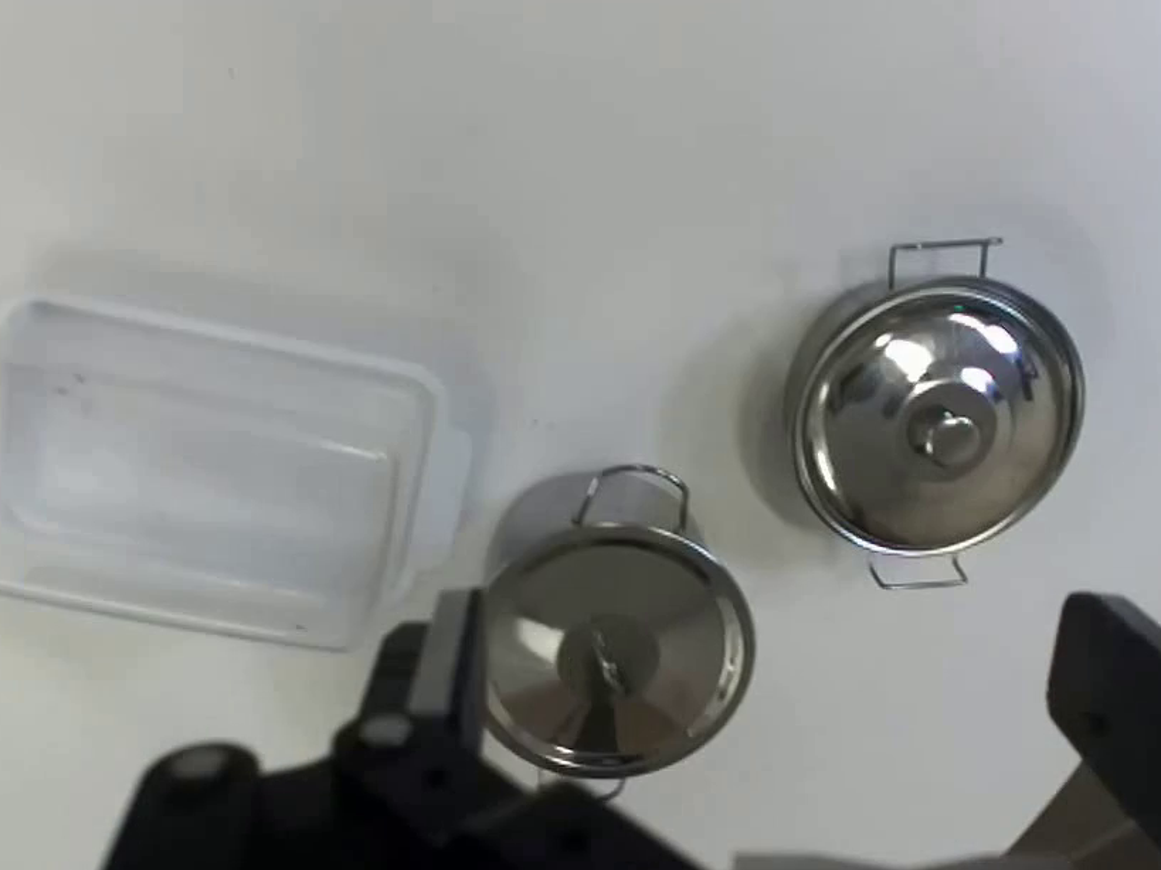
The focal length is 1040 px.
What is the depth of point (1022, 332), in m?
0.346
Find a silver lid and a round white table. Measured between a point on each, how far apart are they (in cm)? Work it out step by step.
Silver lid: pixel (907, 469), depth ≈ 35.5 cm
Round white table: pixel (511, 156), depth ≈ 36.5 cm
Difference in the image plane ≈ 17.5 cm
Depth difference = 36.5 - 35.5 = 1.0 cm
Total distance = sqrt(difference in the image plane^2 + depth difference^2) = sqrt(17.5^2 + 1.0^2) = 17.5 cm
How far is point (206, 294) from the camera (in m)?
0.382
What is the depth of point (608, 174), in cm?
36.7
